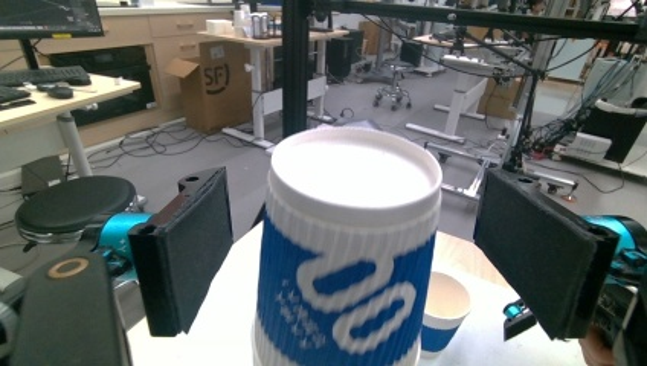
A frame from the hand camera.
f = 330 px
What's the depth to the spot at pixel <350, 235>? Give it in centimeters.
about 9.2 centimeters

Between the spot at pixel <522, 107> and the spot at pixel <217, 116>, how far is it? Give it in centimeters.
about 201.4 centimeters

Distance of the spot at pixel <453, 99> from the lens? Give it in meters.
about 2.608 meters

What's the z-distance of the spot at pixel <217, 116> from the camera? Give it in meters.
about 2.523 meters

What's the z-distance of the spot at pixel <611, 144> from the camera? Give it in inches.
about 92.5 inches

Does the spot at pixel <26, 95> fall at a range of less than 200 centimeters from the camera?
yes

